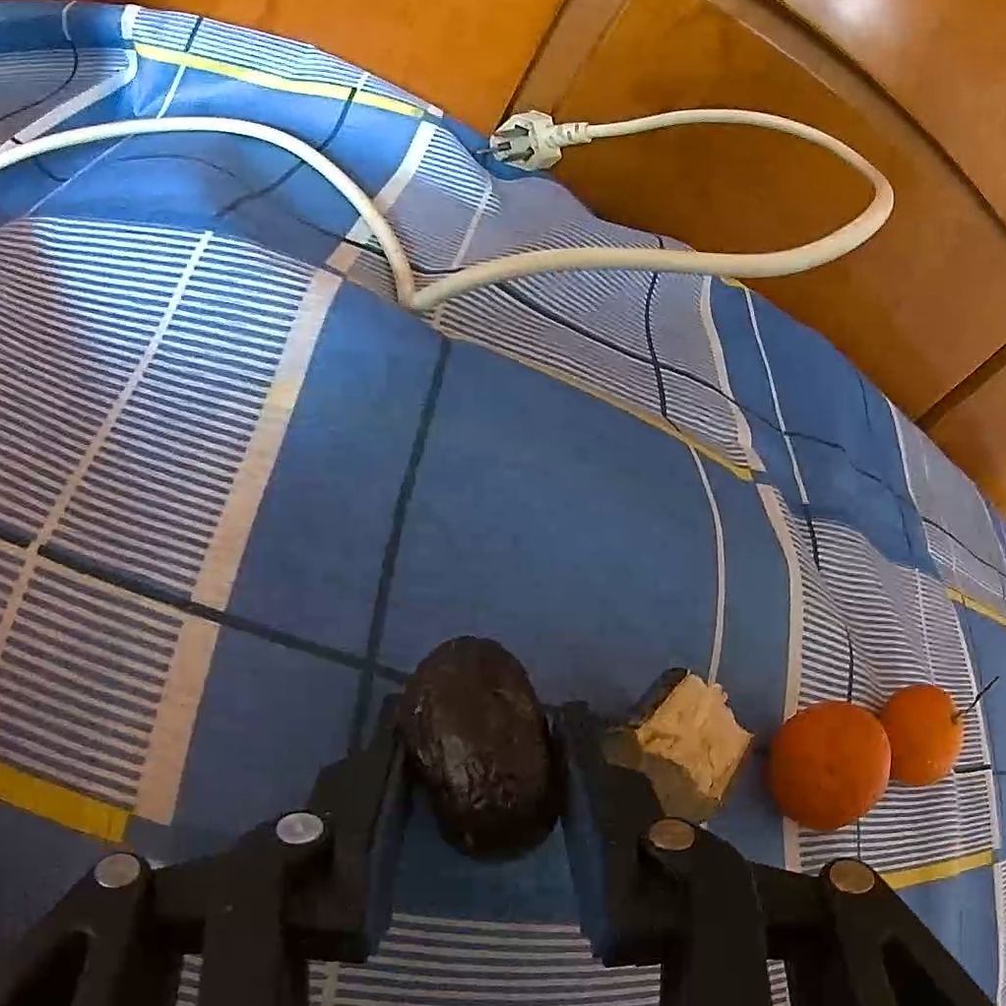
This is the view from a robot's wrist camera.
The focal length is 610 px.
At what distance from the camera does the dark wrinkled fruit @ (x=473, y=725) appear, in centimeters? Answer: About 9.8 centimeters.
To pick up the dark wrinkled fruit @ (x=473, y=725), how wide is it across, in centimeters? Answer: About 2.4 centimeters.
